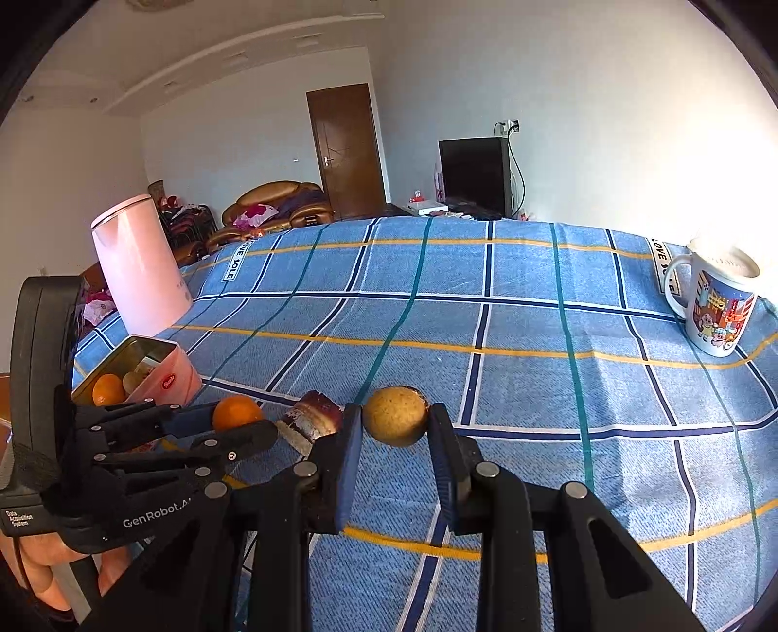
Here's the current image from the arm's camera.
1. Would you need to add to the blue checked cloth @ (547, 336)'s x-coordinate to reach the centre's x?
no
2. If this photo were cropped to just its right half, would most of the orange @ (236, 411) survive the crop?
no
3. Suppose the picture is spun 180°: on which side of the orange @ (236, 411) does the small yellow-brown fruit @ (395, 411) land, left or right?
left
